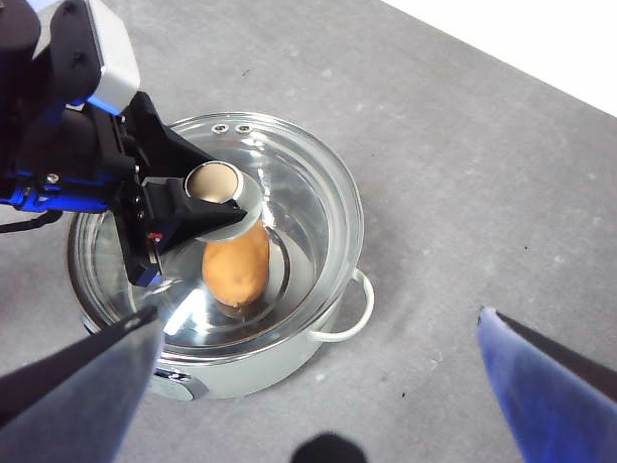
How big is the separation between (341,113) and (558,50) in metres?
0.327

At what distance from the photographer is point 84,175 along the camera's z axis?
28.3 cm

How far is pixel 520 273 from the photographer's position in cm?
53.5

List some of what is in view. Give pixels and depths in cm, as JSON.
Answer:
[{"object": "potato", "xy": [235, 264], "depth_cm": 41.3}]

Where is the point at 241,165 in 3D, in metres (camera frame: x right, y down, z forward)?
(-0.068, -0.067, 0.463)

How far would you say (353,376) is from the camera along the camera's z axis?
0.471 m

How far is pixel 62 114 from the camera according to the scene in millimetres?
250

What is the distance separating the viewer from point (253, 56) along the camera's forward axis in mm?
708

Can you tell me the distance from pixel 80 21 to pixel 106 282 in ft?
0.724

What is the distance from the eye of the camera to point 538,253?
549 millimetres

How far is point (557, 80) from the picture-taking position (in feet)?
2.243

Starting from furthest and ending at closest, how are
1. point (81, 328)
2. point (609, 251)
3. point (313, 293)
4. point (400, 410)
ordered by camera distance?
point (609, 251) > point (81, 328) > point (313, 293) > point (400, 410)

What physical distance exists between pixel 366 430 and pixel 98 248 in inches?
11.91

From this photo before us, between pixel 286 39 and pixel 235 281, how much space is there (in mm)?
475

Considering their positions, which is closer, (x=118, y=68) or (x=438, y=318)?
(x=118, y=68)

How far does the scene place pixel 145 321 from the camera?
0.103m

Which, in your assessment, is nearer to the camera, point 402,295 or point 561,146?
point 402,295

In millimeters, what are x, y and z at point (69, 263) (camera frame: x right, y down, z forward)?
(-192, 26, 372)
